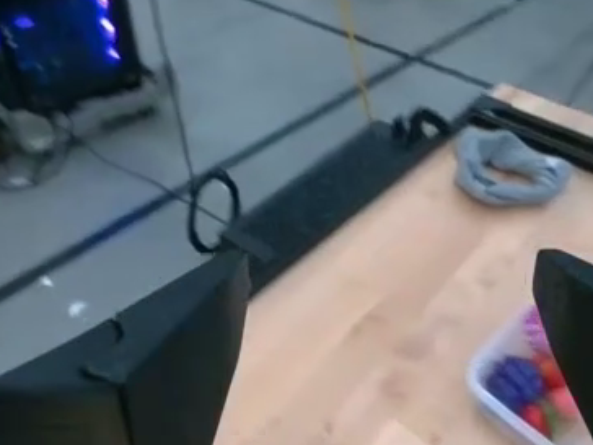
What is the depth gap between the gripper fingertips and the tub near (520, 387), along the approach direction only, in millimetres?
About 300 mm

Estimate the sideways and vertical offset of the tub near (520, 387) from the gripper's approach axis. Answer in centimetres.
Right by 15.0 cm / down by 28.8 cm

